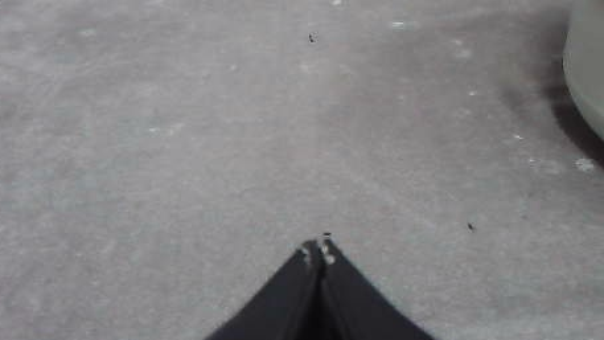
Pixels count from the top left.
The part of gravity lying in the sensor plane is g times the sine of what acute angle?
53°
